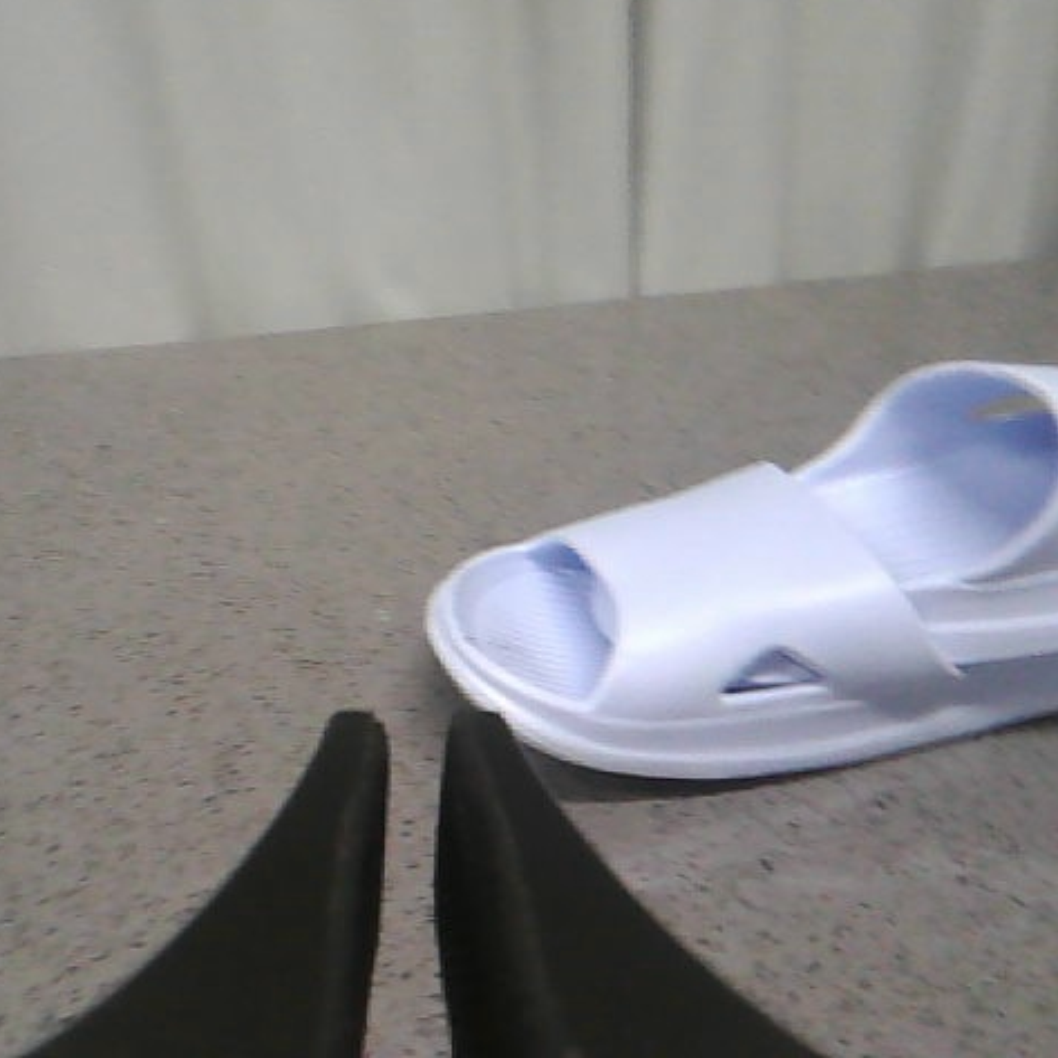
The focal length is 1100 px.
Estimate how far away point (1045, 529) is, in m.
0.29
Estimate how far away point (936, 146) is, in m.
0.65
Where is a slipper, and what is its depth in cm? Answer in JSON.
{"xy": [915, 589], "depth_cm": 30.1}
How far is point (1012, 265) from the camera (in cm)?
67.1
